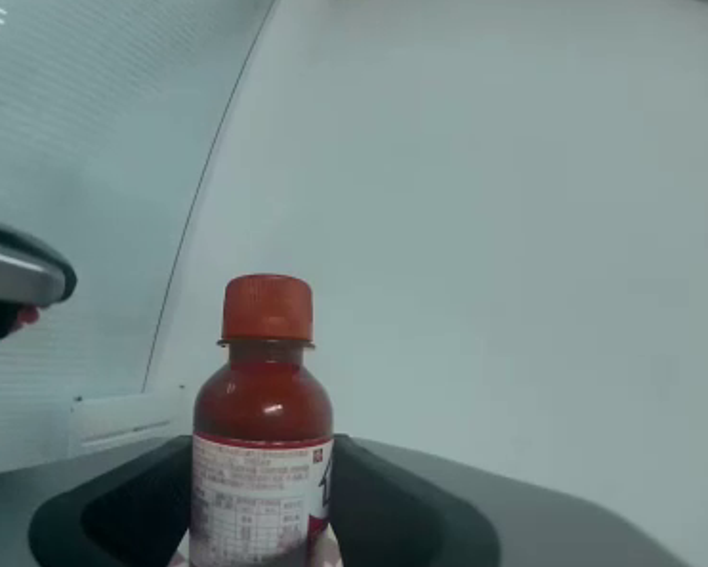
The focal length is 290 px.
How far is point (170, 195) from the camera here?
0.644 m

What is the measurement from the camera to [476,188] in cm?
75.5

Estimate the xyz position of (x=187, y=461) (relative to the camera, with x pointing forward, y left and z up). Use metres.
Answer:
(0.074, 0.051, -0.060)

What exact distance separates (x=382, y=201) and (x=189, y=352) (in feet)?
2.310

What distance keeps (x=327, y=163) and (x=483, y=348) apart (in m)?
0.632

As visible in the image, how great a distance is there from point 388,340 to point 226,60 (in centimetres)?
95.0

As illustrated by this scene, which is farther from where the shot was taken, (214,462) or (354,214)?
(354,214)

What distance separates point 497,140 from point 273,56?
2.410 ft

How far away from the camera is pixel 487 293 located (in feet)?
2.347

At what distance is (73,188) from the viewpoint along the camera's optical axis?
0.415 m

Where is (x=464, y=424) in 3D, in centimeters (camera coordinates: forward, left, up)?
(68.6, -28.6, -33.8)

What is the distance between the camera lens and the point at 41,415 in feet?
1.211

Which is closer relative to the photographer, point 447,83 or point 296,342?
point 296,342

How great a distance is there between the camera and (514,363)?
26.36 inches

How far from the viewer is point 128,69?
0.455 metres

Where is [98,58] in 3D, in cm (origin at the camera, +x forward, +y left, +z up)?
(38.3, 52.7, 53.5)

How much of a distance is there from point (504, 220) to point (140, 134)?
92.3 cm

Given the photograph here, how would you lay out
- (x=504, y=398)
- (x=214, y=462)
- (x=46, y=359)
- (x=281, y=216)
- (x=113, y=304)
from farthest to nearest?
1. (x=281, y=216)
2. (x=504, y=398)
3. (x=113, y=304)
4. (x=46, y=359)
5. (x=214, y=462)

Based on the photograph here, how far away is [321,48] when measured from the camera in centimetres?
81.0

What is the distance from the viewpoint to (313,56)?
0.804m

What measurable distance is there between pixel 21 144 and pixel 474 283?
1.066m

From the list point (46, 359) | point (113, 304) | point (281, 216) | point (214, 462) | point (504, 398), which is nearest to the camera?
point (214, 462)

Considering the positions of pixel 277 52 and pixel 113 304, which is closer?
pixel 113 304
